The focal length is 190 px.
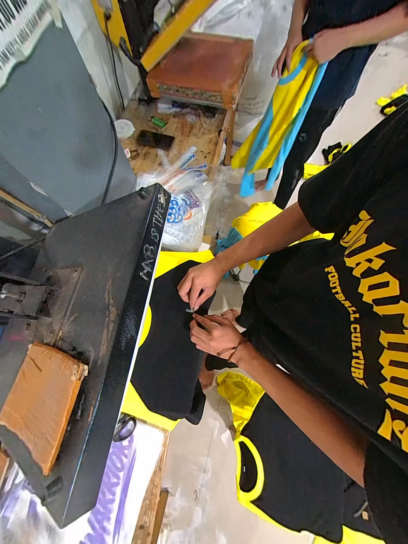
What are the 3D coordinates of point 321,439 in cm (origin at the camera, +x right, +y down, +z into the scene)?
(18.6, 26.4, 29.8)

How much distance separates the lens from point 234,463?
1.066 m

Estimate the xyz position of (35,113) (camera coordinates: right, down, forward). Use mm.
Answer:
(-341, -321, 382)

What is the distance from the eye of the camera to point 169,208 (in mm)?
709

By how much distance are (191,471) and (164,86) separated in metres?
1.940

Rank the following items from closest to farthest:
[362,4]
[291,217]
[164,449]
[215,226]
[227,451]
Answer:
[291,217], [164,449], [362,4], [227,451], [215,226]

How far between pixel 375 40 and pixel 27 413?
4.343 feet

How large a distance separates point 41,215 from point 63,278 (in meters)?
0.349

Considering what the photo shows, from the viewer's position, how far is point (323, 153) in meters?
1.555

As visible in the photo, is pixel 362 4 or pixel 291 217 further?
pixel 362 4

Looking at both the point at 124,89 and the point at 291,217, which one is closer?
the point at 291,217

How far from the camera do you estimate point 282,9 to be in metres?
0.805

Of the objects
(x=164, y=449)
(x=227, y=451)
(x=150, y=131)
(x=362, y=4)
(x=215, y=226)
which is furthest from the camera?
(x=215, y=226)

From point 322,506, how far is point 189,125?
1.549 m

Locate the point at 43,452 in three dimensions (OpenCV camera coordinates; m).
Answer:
(-0.169, 0.191, 0.199)

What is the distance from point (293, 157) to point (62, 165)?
106.6 cm

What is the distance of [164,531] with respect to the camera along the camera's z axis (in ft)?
3.105

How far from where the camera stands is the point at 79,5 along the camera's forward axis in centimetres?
73.2

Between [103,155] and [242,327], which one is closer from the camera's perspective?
[103,155]

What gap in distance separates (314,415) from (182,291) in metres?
0.343

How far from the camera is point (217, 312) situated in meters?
1.309

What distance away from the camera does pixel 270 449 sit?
68.6 centimetres

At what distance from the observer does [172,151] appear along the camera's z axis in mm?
835
